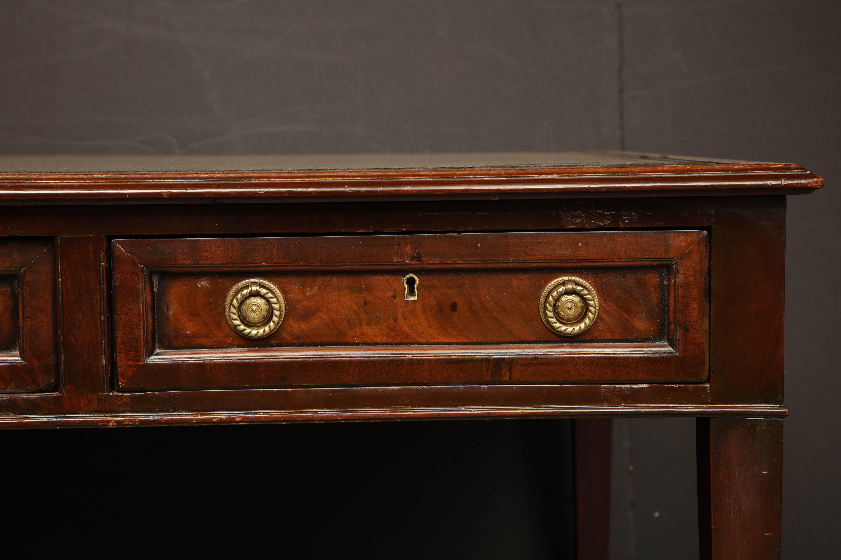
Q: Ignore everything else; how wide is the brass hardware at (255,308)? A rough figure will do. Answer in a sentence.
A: The physical width of the brass hardware at (255,308) comes out to 52mm.
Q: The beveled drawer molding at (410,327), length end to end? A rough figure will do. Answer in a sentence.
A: The physical length of the beveled drawer molding at (410,327) comes to roughly 499mm.
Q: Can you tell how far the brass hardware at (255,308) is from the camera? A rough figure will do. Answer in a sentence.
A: Seen from the camera, the brass hardware at (255,308) lies at a depth of 840mm.
